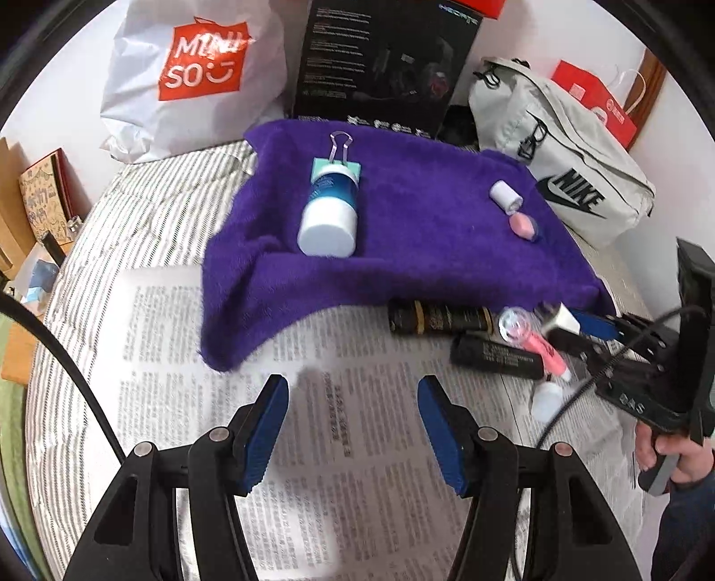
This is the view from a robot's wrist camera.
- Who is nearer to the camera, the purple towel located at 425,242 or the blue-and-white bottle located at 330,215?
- The blue-and-white bottle.
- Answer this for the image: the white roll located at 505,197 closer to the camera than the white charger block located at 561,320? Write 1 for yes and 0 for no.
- 0
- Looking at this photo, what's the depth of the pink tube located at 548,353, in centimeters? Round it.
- Approximately 17 cm.
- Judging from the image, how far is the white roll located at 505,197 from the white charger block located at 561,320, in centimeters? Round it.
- Approximately 16 cm.
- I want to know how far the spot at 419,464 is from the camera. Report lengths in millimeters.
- Approximately 130 mm.
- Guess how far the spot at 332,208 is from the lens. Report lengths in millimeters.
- Approximately 162 mm.
